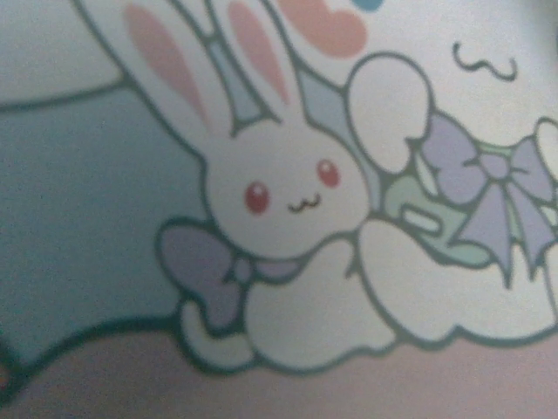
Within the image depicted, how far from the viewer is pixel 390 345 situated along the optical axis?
39 millimetres

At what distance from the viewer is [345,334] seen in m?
0.038
